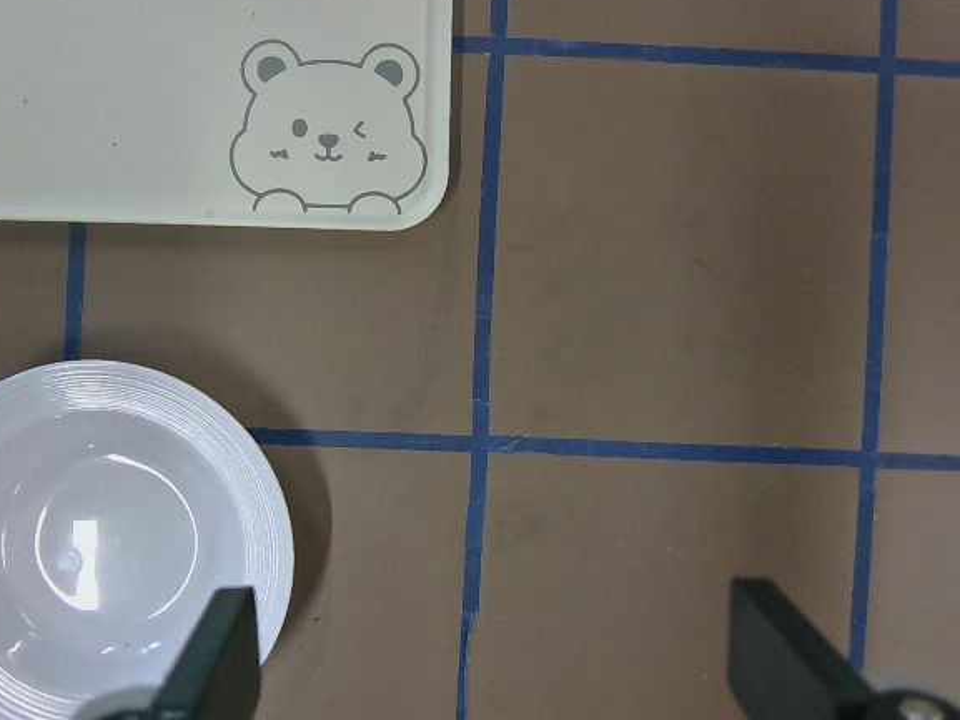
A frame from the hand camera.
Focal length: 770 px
What's the left-right separation from the fingertips to the white round plate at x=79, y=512 (millimetres)? -> 222 millimetres to the left
What's the z-distance of the white round plate from the camera (millimetres)? -> 460 millimetres
